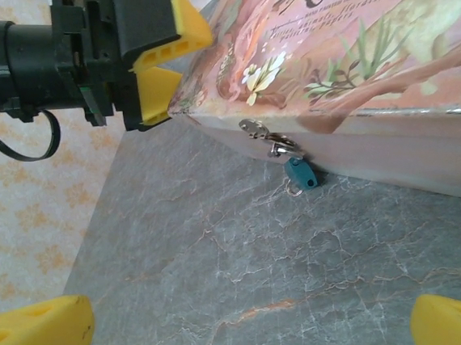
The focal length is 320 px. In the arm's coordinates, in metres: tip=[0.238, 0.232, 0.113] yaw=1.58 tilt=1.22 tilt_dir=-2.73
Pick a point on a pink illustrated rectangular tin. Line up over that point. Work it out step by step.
Pink illustrated rectangular tin: pixel (353, 48)
Spot straight below the gripper: (405, 343)
Offset right in the picture ≈ 0.046 m, after correcting for the viewing angle (in raw pixels, the point is left of the landing spot)
Offset up in the picture ≈ 0.094 m
Picture right, in the arm's axes = (cos(yaw), sin(yaw)) = (cos(1.58), sin(1.58)) = (-0.009, 1.000)
Picture up, in the arm's axes = (-sin(yaw), cos(yaw)) = (-1.000, -0.009)
Move = offset right × picture right + offset up × picture up = 0.046 × (-0.009, 1.000) + 0.094 × (-1.000, -0.009) = (-0.094, 0.045) m
New position = tip + move = (0.238, 0.232) + (-0.094, 0.045) = (0.144, 0.277) m
Length of the move = √((-0.094)² + 0.045²) = 0.104 m
Already lined up (within 0.02 m)? 0.104 ≥ 0.02, so no
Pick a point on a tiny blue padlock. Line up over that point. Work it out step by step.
Tiny blue padlock: pixel (301, 173)
Spot straight below the gripper: (405, 343)
Offset right in the picture ≈ -0.029 m
Offset up in the picture ≈ 0.103 m
Picture right, in the arm's axes = (cos(yaw), sin(yaw)) = (cos(1.58), sin(1.58)) = (-0.009, 1.000)
Picture up, in the arm's axes = (-sin(yaw), cos(yaw)) = (-1.000, -0.009)
Move = offset right × picture right + offset up × picture up = -0.029 × (-0.009, 1.000) + 0.103 × (-1.000, -0.009) = (-0.103, -0.030) m
New position = tip + move = (0.238, 0.232) + (-0.103, -0.030) = (0.135, 0.202) m
Length of the move = √((-0.103)² + (-0.030)²) = 0.107 m
Already lined up (within 0.02 m)? 0.107 ≥ 0.02, so no
